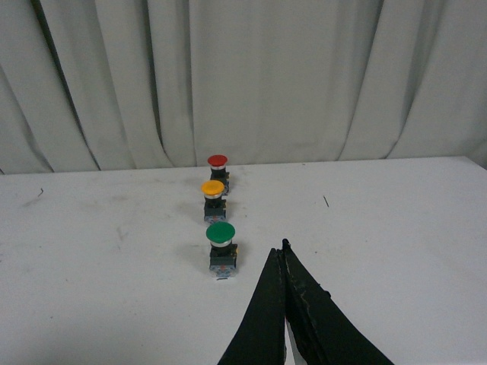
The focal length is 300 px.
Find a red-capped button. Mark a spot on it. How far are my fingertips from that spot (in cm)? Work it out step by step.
Where the fingertips would meet: pixel (267, 254), depth ≈ 10.0 cm
Red-capped button: pixel (217, 160), depth ≈ 57.2 cm
Ahead = object depth − fingertip depth = 57.2 − 10.0 = 47.2 cm
Right of the fingertips ≈ -5.8 cm
Down from the fingertips ≈ -7.2 cm
Distance = √(ahead² + right² + down²) = √(47.2² + (-5.8)² + (-7.2)²) = 48.1 cm
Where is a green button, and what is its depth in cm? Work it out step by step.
Location: (221, 232)
Edges: (206, 232), (234, 232)
Size in the image = 234 − 206 = 28 px
True size ≈ 3.6 cm
Distance = focal length × true size / size in the image = 300 × 3.6 / 28 = 38.6 cm
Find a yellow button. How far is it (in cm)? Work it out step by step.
Location: (214, 186)
Edges: (201, 187), (224, 187)
Size in the image = 224 − 201 = 23 px
True size ≈ 3.7 cm
Distance = focal length × true size / size in the image = 300 × 3.7 / 23 = 48.3 cm
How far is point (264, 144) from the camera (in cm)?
67.5
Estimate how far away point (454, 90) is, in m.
0.605
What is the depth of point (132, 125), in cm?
62.1
